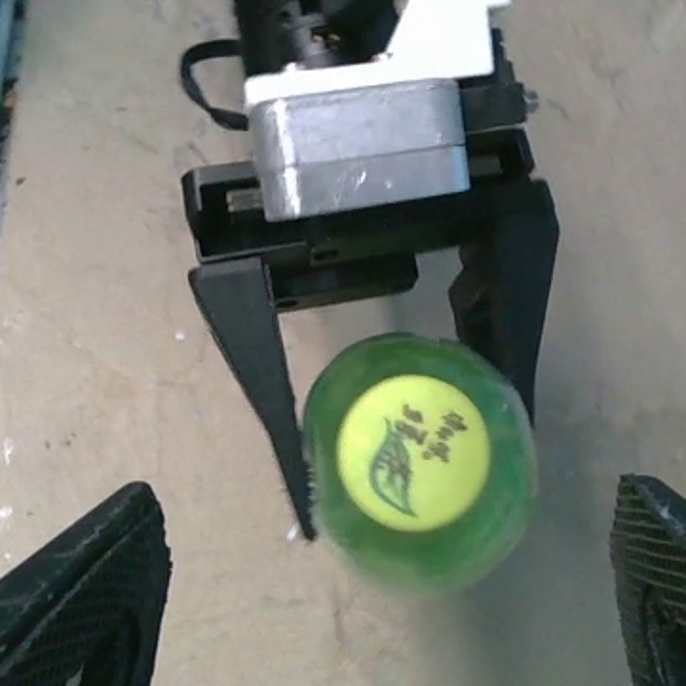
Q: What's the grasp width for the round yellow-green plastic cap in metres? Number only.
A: 0.029
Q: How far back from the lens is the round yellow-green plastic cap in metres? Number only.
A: 0.140
